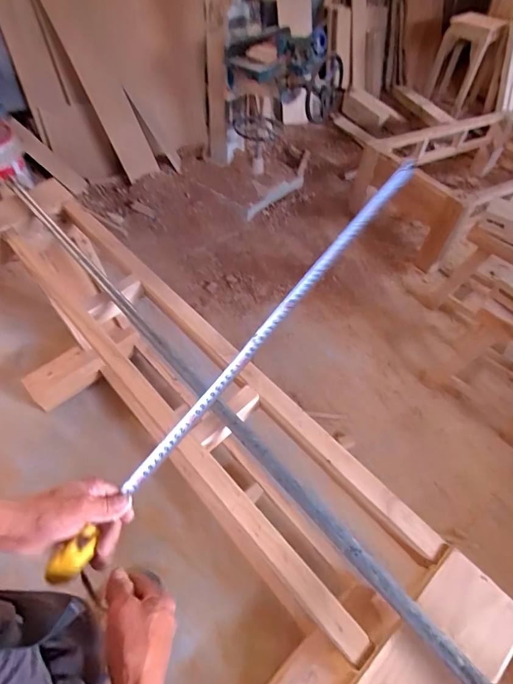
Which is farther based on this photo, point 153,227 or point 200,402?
point 153,227

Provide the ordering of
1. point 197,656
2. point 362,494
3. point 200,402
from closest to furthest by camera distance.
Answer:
point 200,402 → point 362,494 → point 197,656

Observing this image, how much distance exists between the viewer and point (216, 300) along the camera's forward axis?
83.88 inches

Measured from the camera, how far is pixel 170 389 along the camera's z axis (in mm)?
1500

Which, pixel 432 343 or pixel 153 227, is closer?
pixel 432 343

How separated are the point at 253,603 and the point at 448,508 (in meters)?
0.817

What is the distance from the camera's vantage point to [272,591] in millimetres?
1093

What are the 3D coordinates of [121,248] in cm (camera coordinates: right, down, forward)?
(-34.1, -23.6, 96.0)

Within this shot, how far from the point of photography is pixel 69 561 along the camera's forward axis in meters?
0.422

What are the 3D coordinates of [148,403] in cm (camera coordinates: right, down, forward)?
(-43.2, 24.6, 152.9)

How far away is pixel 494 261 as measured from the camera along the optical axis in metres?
2.338

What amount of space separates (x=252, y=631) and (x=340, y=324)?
1.421 m

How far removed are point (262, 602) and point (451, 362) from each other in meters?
1.337

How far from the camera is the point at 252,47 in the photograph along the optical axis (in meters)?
2.201

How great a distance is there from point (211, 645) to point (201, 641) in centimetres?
2.9

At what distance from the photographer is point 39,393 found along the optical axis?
1463mm

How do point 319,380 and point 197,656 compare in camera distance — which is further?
point 319,380

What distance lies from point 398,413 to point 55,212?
1.472 meters

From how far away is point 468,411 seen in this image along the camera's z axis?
1.682 metres

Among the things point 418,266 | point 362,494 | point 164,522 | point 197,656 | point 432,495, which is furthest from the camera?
point 418,266

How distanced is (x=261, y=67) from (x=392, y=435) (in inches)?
84.35

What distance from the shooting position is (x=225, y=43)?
2180 millimetres

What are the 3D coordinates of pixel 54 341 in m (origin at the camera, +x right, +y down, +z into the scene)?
(-0.887, -0.004, 1.671)
